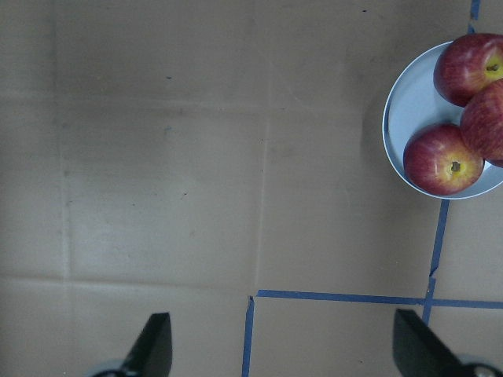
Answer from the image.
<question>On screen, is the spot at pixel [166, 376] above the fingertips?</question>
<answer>no</answer>
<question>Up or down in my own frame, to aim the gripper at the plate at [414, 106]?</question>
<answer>up</answer>
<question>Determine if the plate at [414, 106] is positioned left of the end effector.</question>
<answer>no</answer>
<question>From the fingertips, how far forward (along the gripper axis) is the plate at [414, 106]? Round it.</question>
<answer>roughly 29 cm</answer>
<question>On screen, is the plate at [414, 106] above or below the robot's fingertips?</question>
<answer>above</answer>
